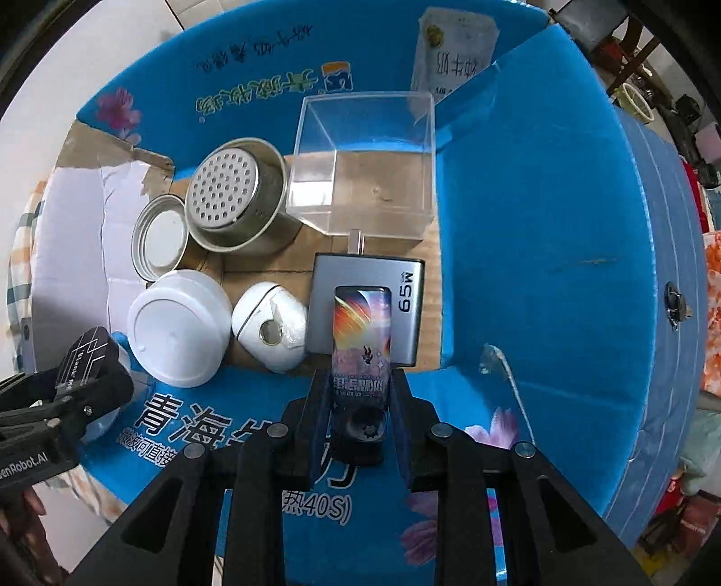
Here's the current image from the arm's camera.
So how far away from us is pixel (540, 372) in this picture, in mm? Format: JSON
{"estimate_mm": 98}

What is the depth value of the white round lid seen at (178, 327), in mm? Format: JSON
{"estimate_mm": 132}

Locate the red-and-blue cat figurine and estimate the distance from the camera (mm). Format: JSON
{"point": null, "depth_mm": null}

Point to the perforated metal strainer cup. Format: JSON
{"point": [235, 199]}

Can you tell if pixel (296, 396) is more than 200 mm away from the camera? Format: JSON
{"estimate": false}

